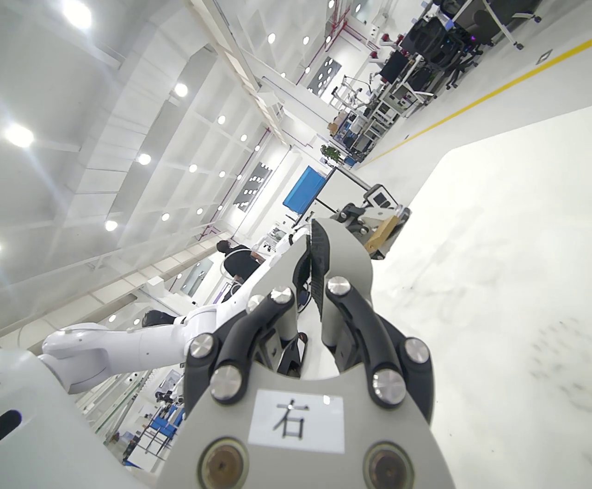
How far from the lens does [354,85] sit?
19.865 ft

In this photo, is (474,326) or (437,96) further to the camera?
(437,96)

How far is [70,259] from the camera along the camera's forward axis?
3.526 metres

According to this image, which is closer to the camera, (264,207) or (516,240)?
(516,240)

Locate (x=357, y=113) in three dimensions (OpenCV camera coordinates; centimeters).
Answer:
(150.5, -306.0, 573.4)

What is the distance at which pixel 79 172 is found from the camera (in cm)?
299.9

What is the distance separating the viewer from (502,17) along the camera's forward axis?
6.657 feet

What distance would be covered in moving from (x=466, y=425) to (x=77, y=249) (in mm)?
5347

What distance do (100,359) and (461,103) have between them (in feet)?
12.791

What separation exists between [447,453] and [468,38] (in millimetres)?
5055

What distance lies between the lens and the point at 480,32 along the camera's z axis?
9.119ft

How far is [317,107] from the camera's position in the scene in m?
5.243

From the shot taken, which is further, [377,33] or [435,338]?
[377,33]

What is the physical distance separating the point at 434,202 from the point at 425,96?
17.239ft

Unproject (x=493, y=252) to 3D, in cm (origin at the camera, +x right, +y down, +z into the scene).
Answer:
(25.3, 2.9, 27.9)

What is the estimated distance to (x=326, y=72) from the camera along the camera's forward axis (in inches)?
247.82

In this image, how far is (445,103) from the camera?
336.8cm

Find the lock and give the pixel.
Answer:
[383, 233]
